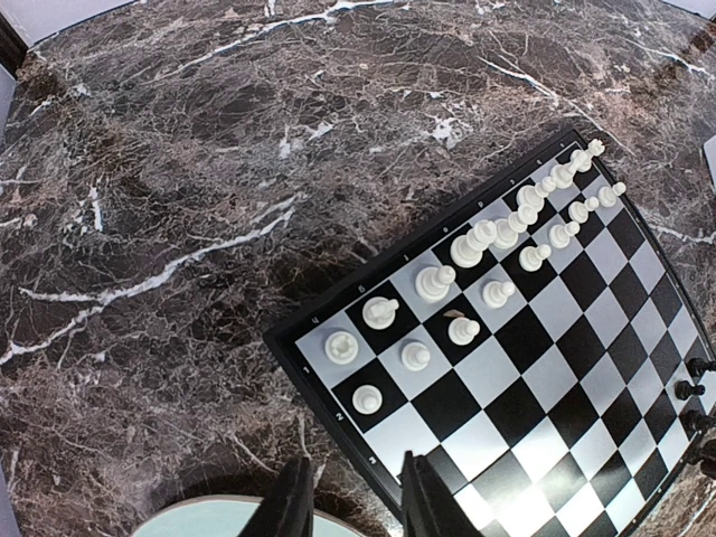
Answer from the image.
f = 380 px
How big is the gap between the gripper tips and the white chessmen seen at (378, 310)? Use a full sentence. The distance separating the white chessmen seen at (378, 310) from the fingertips is 107 millimetres.
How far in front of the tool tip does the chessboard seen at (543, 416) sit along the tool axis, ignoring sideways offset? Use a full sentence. In the pointing direction, the distance still to close between the jaws and the chessboard seen at (543, 416) is 88 millimetres.
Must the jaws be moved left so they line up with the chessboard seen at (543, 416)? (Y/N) N
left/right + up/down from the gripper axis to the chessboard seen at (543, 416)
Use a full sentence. To center the chessboard seen at (543, 416) on the tool axis, the gripper moves 117 millimetres right and 79 millimetres down.
